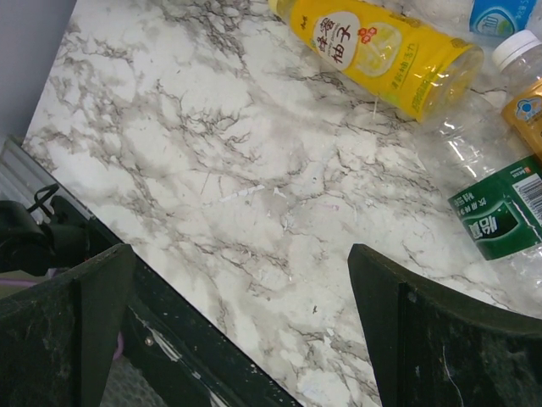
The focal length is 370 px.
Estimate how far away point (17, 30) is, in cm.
59.3
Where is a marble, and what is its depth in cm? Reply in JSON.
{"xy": [229, 153], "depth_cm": 43.9}
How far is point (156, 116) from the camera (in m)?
0.50
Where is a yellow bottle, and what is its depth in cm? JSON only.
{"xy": [413, 65], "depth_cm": 27.9}
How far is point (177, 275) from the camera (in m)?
0.47
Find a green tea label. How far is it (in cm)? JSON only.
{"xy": [511, 211], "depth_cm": 25.0}
